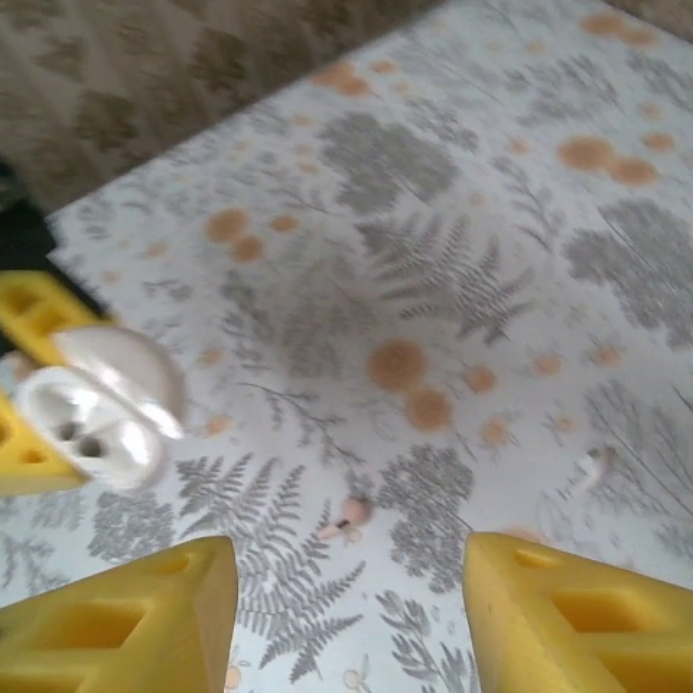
1. Would taping a card over the left half of the image leave the floral cloth near 498,249 mostly uncovered? Format: JSON
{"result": "yes"}
2. Turning the picture 90 degrees anticlockwise into portrait, which half would hold the floral cloth near 498,249, the top or bottom? Format: JSON
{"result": "top"}
3. Turned upside down by a half turn, would the image show the charging case near 110,407 in its right half? Format: JSON
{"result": "yes"}
